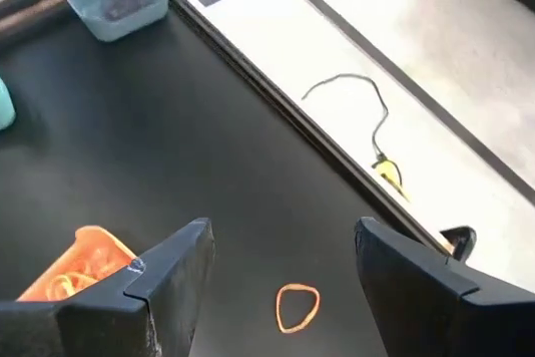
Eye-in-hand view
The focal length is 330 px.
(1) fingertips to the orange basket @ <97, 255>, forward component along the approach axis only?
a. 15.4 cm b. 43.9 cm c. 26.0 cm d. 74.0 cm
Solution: c
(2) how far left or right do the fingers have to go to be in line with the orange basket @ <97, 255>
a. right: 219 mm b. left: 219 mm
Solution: b
